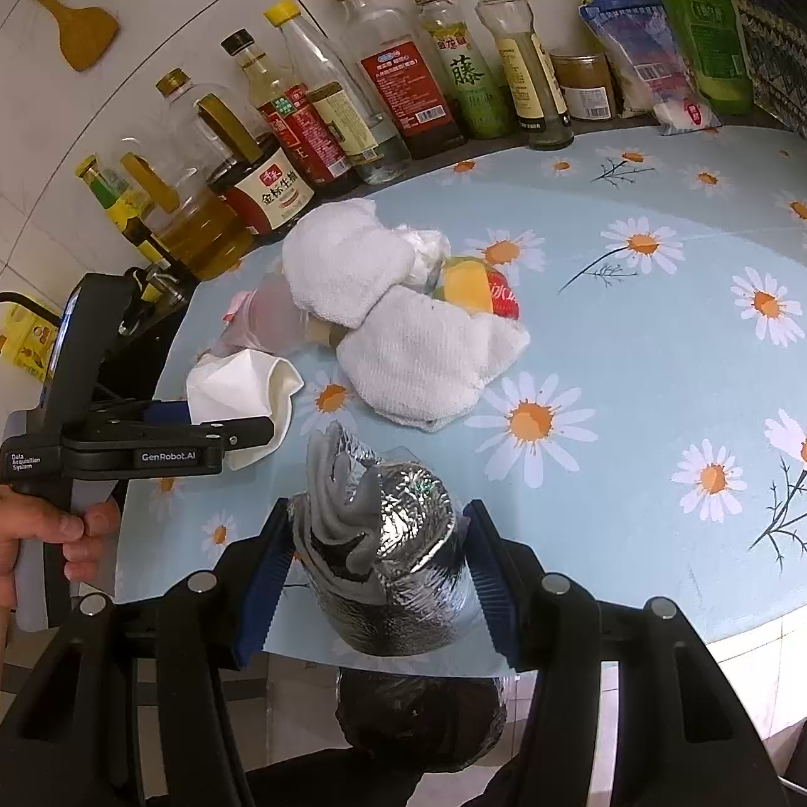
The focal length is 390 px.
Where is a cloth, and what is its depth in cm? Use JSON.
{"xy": [420, 361], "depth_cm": 18.8}
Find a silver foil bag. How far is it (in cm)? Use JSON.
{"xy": [379, 542], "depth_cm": 9.6}
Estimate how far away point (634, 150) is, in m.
0.237
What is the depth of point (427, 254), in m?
0.228
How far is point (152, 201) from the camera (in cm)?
35.9
